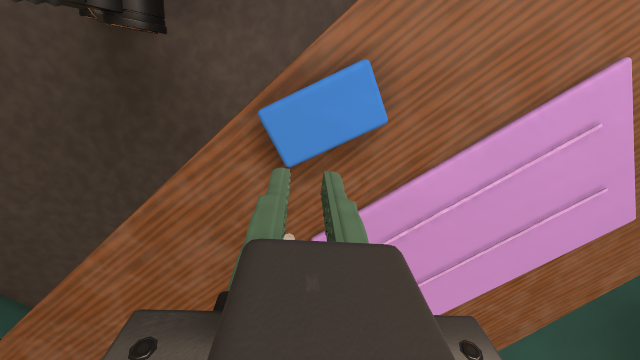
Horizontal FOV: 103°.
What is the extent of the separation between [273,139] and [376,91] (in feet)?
0.414

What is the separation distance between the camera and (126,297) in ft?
1.334

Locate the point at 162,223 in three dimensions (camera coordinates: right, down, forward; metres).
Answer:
(-0.220, 0.061, 0.359)

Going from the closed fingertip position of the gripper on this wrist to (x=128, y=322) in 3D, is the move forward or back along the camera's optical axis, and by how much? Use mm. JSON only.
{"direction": "back", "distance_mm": 115}

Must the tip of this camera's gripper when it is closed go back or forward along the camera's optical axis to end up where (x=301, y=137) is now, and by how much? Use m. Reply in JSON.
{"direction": "forward", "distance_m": 0.125}

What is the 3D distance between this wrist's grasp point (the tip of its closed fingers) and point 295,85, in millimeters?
175

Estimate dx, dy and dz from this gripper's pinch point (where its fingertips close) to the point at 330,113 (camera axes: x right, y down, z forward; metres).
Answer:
(0.021, -0.075, 0.117)

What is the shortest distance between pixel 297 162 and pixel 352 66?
122mm

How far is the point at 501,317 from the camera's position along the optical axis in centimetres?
53.7

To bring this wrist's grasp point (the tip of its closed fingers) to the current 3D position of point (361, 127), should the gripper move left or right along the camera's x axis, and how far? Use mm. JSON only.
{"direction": "right", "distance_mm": 57}

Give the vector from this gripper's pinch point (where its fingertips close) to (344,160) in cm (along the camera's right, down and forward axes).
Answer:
(4.2, -2.7, 18.0)

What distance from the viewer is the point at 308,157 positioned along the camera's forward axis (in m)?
0.306

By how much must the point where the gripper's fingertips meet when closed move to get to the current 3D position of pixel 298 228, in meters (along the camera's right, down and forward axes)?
(-0.023, 0.072, 0.219)

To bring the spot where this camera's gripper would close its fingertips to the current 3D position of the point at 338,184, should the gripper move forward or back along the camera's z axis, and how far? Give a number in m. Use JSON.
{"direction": "back", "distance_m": 0.020}

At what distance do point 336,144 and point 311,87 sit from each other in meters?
0.070

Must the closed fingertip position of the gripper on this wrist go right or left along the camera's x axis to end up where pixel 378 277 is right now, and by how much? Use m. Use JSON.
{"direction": "right", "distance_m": 0.019}

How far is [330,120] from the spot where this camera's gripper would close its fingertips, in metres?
0.140

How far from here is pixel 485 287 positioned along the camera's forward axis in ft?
1.550

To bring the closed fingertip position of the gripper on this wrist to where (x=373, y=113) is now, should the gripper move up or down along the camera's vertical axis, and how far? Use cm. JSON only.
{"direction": "up", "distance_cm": 7.6}

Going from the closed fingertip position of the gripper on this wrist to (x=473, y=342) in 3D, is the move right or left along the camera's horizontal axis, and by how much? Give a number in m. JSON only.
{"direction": "right", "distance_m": 0.044}
